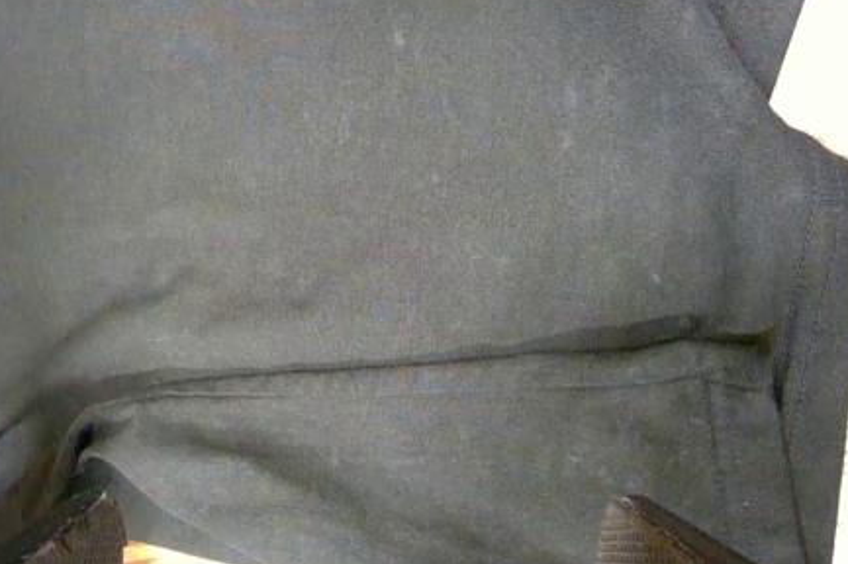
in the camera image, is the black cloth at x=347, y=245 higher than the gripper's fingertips yep
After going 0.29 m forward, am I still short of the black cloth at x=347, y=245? nope
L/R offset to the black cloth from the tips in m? 0.006 to the left
